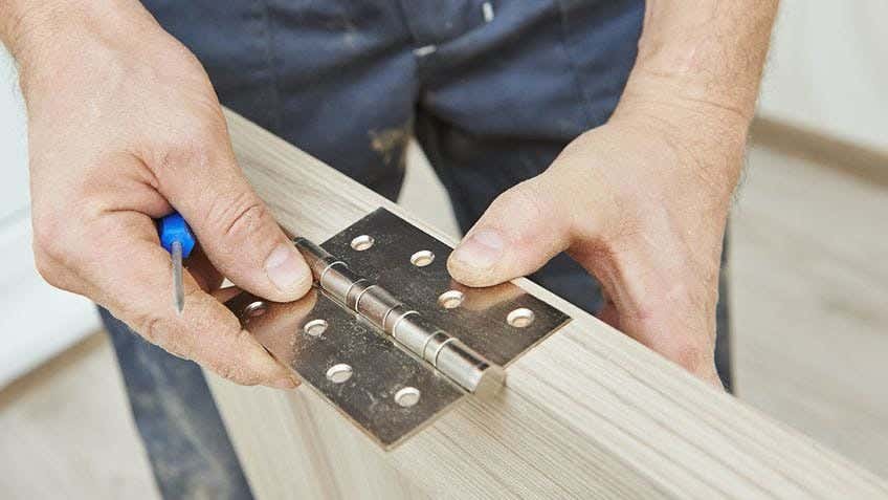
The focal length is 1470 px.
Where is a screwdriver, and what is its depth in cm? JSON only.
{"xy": [177, 250], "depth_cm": 53.6}
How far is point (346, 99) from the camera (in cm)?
73.6
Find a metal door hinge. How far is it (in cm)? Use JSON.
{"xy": [396, 328], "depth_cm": 49.3}
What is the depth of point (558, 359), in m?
0.479
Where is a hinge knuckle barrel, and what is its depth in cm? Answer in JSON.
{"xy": [400, 320], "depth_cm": 49.3}
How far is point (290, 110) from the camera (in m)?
0.735
